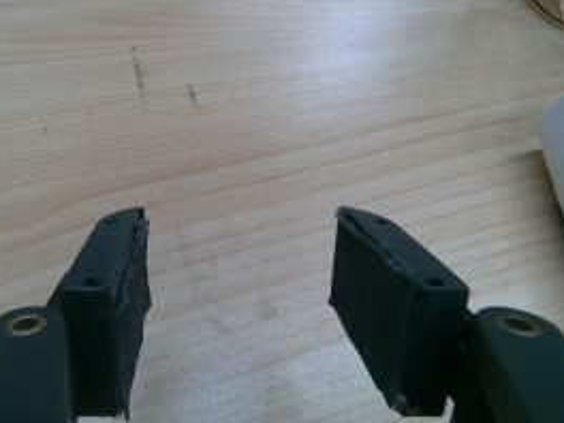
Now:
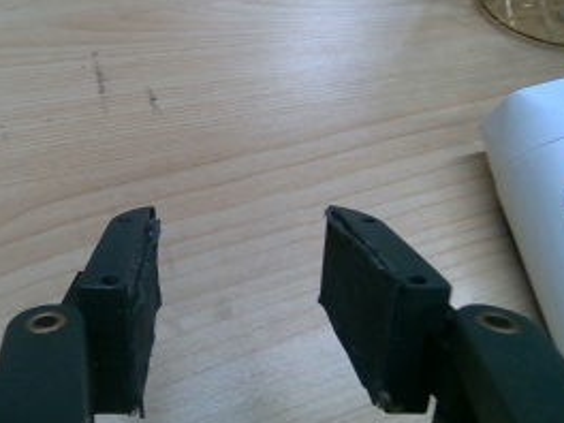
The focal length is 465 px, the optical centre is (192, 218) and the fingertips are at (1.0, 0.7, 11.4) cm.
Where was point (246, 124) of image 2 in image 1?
[288, 120]
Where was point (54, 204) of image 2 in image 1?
[95, 198]
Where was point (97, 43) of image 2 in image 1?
[135, 38]
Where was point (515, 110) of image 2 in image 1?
out of view
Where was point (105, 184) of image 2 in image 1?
[146, 180]
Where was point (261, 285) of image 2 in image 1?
[307, 284]
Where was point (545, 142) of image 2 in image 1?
out of view
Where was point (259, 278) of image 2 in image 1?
[304, 277]
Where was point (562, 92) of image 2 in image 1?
out of view
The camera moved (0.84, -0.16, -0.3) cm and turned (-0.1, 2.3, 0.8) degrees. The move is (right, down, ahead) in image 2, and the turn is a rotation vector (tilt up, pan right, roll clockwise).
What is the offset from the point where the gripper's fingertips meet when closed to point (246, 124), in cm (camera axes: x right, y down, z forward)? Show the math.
In image 1: (288, 120)
Lens distortion: small
Corrected for the turn = (288, 120) rotated by (0.1, -2.3, -0.8) degrees = (267, 119)
Parallax in x = 267 − 246 = 21 px
Pixels from centre = 267 − 192 = 75 px
Depth = (focal length × move right − pixels from centre × move ahead) / parallax = (465 × 0.84 − 75 × (-0.3)) / 21 = (390.6 − (-22.5)) / 21 = 413.1 / 21 = 19.7 cm
Right of the camera = (x − centre x) × depth / focal length = (246 − 192) × 19.7 / 465 = 2.3 cm
Down from the camera = (y − centre y) × depth / focal length = (124 − 218) × 19.7 / 465 = -4.0 cm
Offset = (right, down, depth) − fingertips = (2.3, -4.0, 19.7) − (1.0, 0.7, 11.4) = (1.3, -4.7, 8.3) cm
Between the fingers? no
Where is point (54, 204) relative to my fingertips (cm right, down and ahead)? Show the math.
In image 1: (95, 198)
Lens distortion: small
Corrected for the turn = (95, 198) rotated by (0.1, -2.3, -0.8) degrees = (75, 198)
Parallax in x = 75 − 54 = 21 px
Pixels from centre = 75 − 192 = -117 px
Depth = (focal length × move right − pixels from centre × move ahead) / parallax = (465 × 0.84 − (-117) × (-0.3)) / 21 = (390.6 − 35.1) / 21 = 355.5 / 21 = 16.9 cm
Right of the camera = (x − centre x) × depth / focal length = (54 − 192) × 16.9 / 465 = -5.0 cm
Down from the camera = (y − centre y) × depth / focal length = (204 − 218) × 16.9 / 465 = -0.5 cm
Offset = (right, down, depth) − fingertips = (-5.0, -0.5, 16.9) − (1.0, 0.7, 11.4) = (-6.0, -1.2, 5.5) cm
Between the fingers? no
